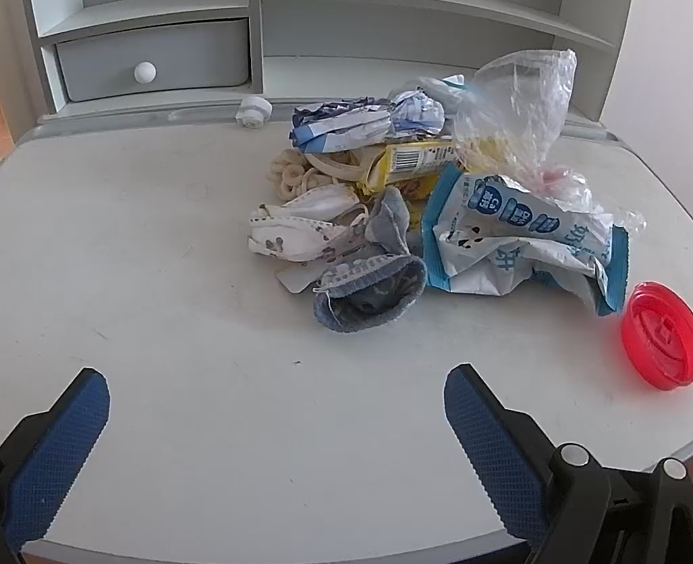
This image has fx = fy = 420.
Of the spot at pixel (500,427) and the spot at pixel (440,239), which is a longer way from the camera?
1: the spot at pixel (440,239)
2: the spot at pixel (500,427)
1
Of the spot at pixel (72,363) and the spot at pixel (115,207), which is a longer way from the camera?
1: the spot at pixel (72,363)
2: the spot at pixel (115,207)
2
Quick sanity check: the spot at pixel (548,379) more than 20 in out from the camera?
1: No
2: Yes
1
